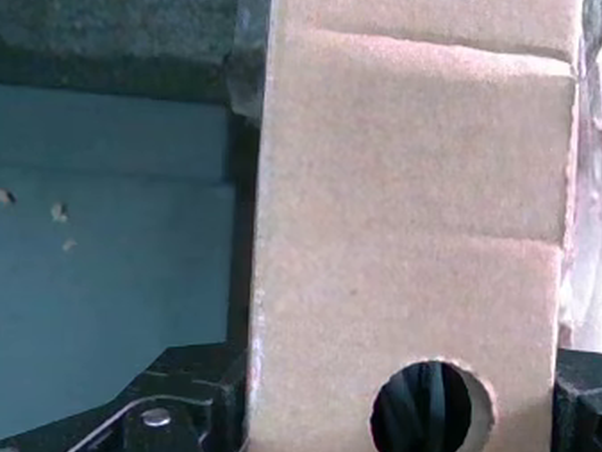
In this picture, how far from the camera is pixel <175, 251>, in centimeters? 43.7 centimeters
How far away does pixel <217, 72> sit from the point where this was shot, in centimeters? 35.7 centimeters
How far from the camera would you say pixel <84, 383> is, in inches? 16.9 inches
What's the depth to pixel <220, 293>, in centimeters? 44.0 centimeters
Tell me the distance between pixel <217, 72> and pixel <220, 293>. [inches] 5.3 inches
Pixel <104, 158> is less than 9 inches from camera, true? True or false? False
